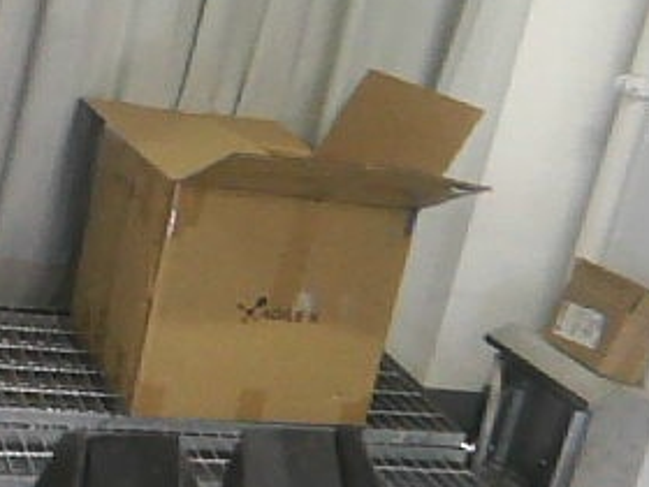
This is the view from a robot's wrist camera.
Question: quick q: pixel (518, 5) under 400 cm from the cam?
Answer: Yes

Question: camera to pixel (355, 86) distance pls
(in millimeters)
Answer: About 2560 mm

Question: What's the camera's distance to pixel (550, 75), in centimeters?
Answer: About 268.2 cm

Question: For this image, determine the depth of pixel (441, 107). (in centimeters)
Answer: About 222.7 cm

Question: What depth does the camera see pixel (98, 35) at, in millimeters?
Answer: About 2409 mm

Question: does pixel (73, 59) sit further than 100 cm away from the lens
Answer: Yes

